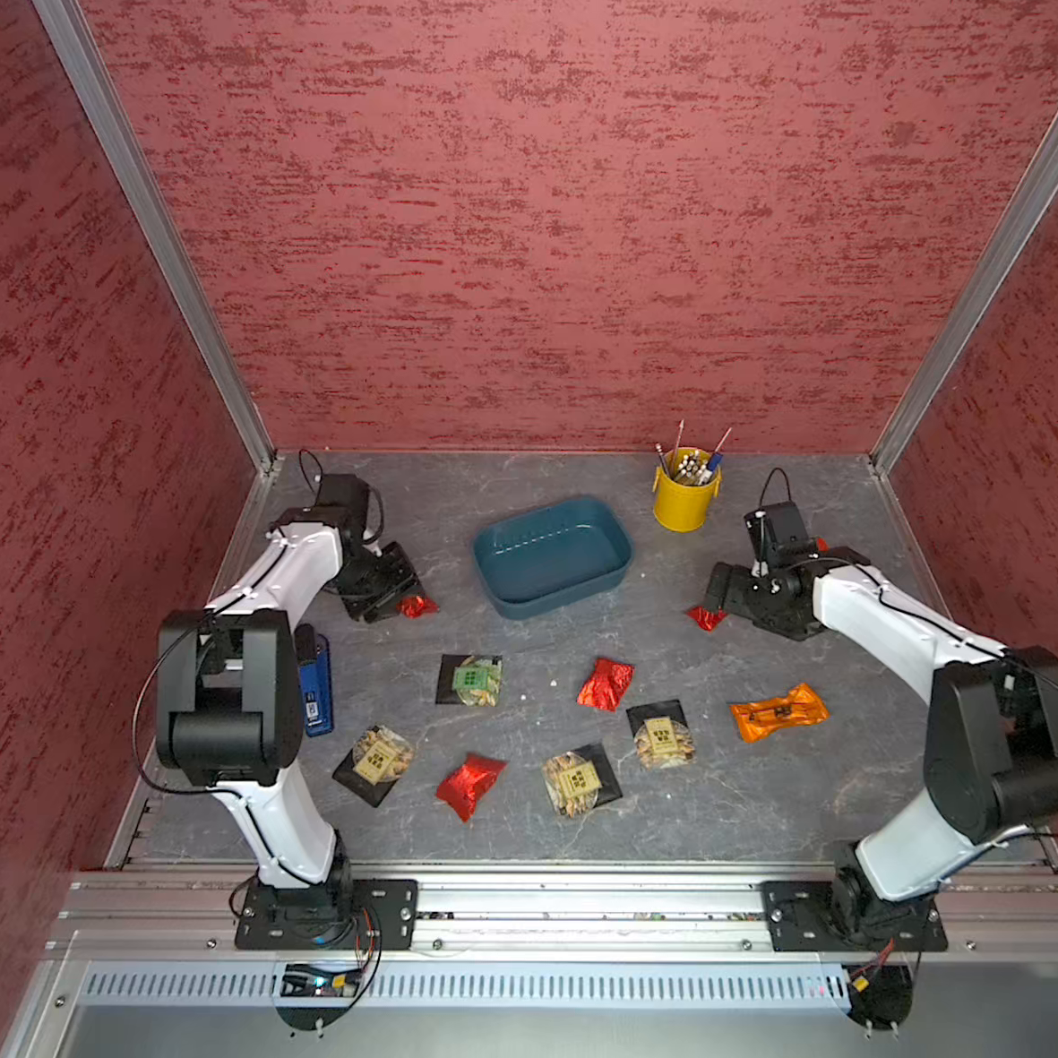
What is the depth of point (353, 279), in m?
0.99
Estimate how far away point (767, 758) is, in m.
0.88
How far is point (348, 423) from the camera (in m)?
1.22
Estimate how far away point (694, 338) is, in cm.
107.2
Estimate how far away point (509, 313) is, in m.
1.02
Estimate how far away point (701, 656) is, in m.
0.98
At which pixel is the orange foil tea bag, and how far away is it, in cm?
(801, 706), 90.3 cm
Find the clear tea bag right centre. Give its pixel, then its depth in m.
(662, 738), 0.889 m
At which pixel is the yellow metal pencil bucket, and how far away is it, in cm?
(683, 483), 103.3 cm
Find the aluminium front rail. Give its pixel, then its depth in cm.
(1045, 915), 77.6 cm
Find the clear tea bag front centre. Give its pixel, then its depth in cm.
(572, 784), 85.0 cm
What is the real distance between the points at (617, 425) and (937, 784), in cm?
84.1
